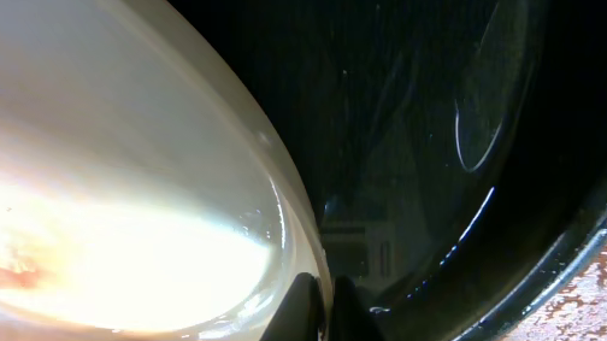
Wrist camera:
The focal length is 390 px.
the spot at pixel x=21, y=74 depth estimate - 9 cm
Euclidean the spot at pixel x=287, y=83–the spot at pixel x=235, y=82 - 1 cm
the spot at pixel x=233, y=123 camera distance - 9 cm
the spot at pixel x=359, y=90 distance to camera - 8 cm
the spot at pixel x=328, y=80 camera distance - 8 cm
